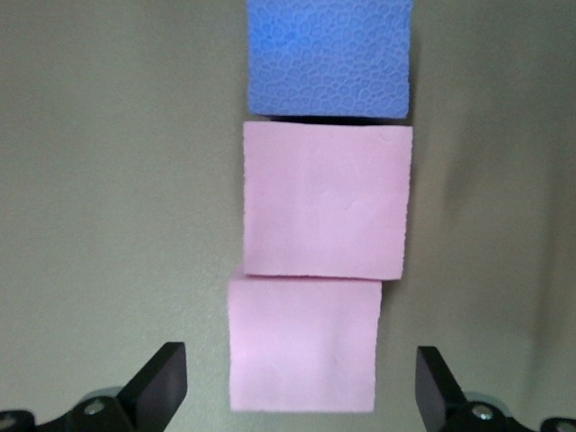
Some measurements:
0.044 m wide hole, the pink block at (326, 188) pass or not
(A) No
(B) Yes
A
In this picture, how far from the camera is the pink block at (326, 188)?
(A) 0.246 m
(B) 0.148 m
B
